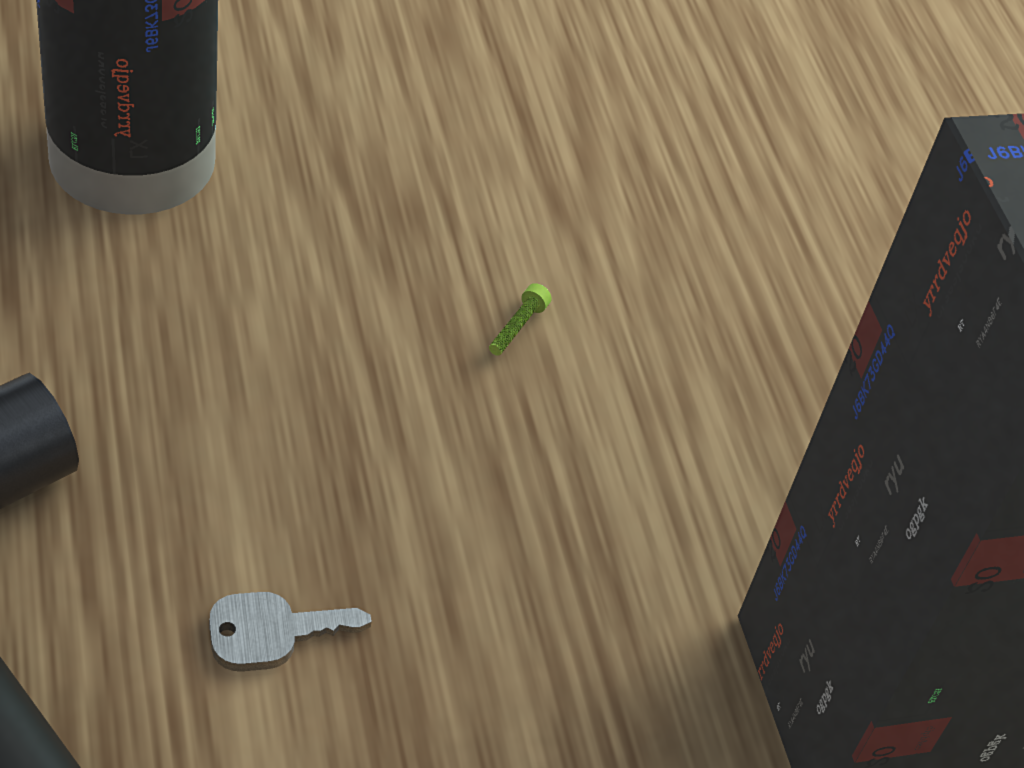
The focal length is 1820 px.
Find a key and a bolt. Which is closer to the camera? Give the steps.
Key: at (271, 629), depth ≈ 42.5 cm
Bolt: at (531, 305), depth ≈ 50.1 cm
Compare the depths: 42.5 < 50.1
Closer to the camera: key
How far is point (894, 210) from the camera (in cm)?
55.5
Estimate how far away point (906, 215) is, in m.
0.344
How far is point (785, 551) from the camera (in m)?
0.415
